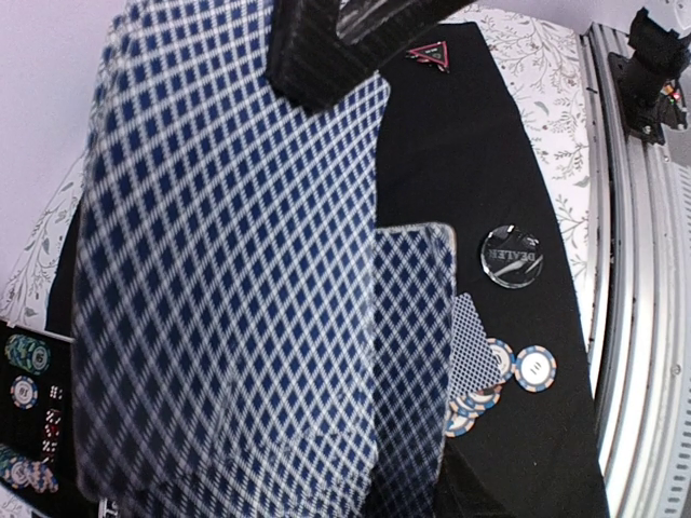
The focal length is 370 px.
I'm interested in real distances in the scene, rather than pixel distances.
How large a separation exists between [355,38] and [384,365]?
2.60 inches

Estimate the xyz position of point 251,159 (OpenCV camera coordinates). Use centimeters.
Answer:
(-1.5, -1.5, 5.7)

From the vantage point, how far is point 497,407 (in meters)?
0.27

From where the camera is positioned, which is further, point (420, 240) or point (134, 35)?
point (420, 240)

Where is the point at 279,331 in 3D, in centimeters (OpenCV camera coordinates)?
(-1.0, 1.3, 5.8)

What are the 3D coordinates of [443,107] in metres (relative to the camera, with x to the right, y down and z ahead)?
(0.121, -0.177, 0.409)

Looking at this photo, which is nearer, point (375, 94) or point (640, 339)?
point (375, 94)

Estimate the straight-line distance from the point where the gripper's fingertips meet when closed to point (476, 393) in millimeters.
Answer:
213

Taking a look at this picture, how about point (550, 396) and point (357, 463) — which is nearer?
point (357, 463)

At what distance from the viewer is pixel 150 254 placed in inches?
1.70

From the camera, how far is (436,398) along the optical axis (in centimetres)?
7.0

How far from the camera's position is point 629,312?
0.28 meters

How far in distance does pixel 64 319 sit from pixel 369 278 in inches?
17.40

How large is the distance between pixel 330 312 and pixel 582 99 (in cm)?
51.9

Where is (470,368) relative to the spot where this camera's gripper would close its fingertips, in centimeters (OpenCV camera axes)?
(10.2, 4.0, 18.2)

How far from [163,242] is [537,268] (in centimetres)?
33.6

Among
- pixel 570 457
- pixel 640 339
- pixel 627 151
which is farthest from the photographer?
pixel 627 151

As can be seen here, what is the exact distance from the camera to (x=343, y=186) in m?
0.07

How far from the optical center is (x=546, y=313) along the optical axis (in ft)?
0.96

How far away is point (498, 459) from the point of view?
248 mm

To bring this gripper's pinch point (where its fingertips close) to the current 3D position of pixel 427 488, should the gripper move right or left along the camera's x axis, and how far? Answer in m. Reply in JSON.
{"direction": "right", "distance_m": 0.018}

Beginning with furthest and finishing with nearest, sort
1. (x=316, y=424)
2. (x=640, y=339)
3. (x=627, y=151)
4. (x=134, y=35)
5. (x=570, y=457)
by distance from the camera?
(x=627, y=151), (x=640, y=339), (x=570, y=457), (x=316, y=424), (x=134, y=35)

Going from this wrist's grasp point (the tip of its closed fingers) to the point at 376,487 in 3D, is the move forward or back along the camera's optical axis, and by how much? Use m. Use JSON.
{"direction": "back", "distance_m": 0.024}

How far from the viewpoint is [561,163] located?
1.180ft

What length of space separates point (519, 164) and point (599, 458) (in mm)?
306

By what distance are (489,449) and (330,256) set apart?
0.27m

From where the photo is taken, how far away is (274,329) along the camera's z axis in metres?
0.06
